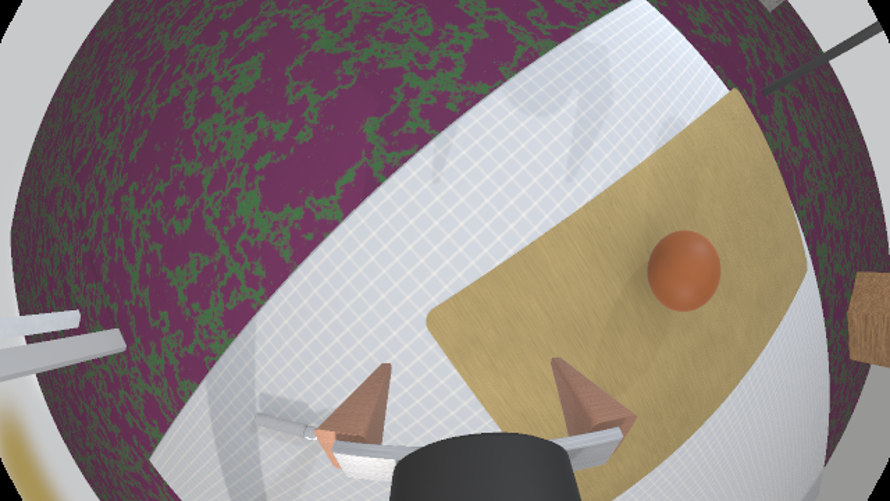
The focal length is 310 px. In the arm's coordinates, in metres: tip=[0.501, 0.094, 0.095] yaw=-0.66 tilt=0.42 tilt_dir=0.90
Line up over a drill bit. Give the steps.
Drill bit: pixel (285, 426)
Where the gripper would land: (467, 340)
Gap right in the picture ≈ -0.138 m
Gap up in the picture ≈ -0.073 m
Picture right, in the arm's axes = (cos(yaw), sin(yaw)) = (cos(-0.66), sin(-0.66)) = (0.790, -0.613)
Picture up, in the arm's axes = (-sin(yaw), cos(yaw)) = (0.613, 0.790)
Move = gap right * picture right + gap up * picture up = -0.138 * (0.790, -0.613) + (-0.073) * (0.613, 0.790) = (-0.154, 0.027) m
New position = tip + move = (0.501, 0.094) + (-0.154, 0.027) = (0.347, 0.121) m
Length of the move = sqrt((-0.154)^2 + 0.027^2) = 0.156 m
Already lined up (within 0.02 m)? 0.156 >= 0.02, so no
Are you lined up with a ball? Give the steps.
Ball: pixel (684, 270)
Where the gripper would land: (467, 340)
Gap right in the picture ≈ 0.134 m
Gap up in the picture ≈ 0.043 m
Picture right, in the arm's axes = (cos(yaw), sin(yaw)) = (cos(-0.66), sin(-0.66)) = (0.790, -0.613)
Picture up, in the arm's axes = (-sin(yaw), cos(yaw)) = (0.613, 0.790)
Move = gap right * picture right + gap up * picture up = 0.134 * (0.790, -0.613) + 0.043 * (0.613, 0.790) = (0.132, -0.048) m
New position = tip + move = (0.501, 0.094) + (0.132, -0.048) = (0.633, 0.046) m
Length of the move = sqrt(0.132^2 + (-0.048)^2) = 0.140 m
Lined up (within 0.02 m)? 0.140 >= 0.02, so no
